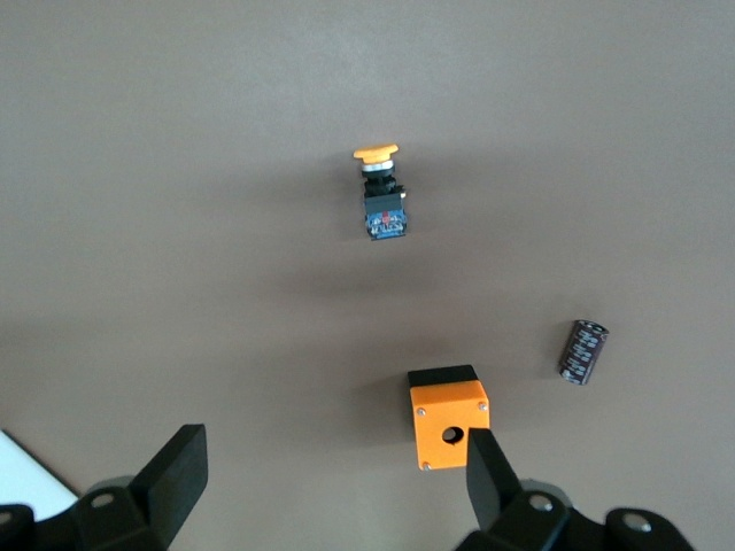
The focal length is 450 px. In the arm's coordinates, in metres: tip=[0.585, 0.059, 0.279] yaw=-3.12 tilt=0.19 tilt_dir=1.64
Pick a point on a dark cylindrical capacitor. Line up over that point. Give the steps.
Dark cylindrical capacitor: pixel (588, 338)
Where the gripper would land: (352, 251)
Gap right in the image: about 0.236 m
Gap up in the image: about -0.090 m
Image right, in the arm's axes = (cos(yaw), sin(yaw)) = (cos(-3.12), sin(-3.12)) = (-1.000, -0.022)
Image up, in the arm's axes = (-sin(yaw), cos(yaw)) = (0.022, -1.000)
Move = gap right * image right + gap up * image up = 0.236 * (-1.000, -0.022) + (-0.090) * (0.022, -1.000) = (-0.238, 0.085) m
Target = tip + move = (0.585, 0.059) + (-0.238, 0.085) = (0.347, 0.144) m
Length of the move = sqrt((-0.238)^2 + 0.085^2) = 0.253 m
Lined up already (within 0.02 m)? 0.253 >= 0.02, so no
